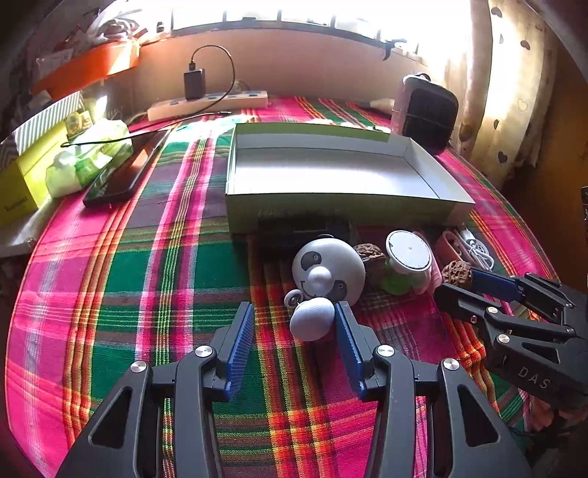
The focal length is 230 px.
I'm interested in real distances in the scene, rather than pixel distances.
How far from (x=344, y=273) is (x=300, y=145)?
197 millimetres

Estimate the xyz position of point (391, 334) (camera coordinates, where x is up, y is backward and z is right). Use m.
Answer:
(-0.053, -0.125, 0.061)

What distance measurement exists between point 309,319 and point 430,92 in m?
0.37

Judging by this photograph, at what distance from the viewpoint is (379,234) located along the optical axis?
17.8cm

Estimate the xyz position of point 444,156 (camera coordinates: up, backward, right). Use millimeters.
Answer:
(192, -360, 310)

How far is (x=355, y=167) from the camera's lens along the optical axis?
0.25 metres

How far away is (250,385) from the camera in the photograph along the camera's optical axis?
0.10m

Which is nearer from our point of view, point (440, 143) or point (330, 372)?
point (330, 372)

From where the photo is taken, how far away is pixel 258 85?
470 mm

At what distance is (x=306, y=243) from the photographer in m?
0.14

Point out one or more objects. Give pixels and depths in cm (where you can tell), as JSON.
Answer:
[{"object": "window", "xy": [323, 14]}, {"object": "plaid tablecloth", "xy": [146, 276], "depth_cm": 13.4}]

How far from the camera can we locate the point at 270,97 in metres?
0.46

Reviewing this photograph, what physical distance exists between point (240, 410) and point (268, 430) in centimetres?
1.7

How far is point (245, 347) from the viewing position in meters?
0.09

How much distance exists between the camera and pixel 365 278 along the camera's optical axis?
12.6 centimetres

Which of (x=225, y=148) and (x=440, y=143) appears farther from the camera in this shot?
(x=440, y=143)

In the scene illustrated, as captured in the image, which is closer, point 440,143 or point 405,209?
point 405,209

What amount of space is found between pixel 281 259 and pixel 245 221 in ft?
0.12
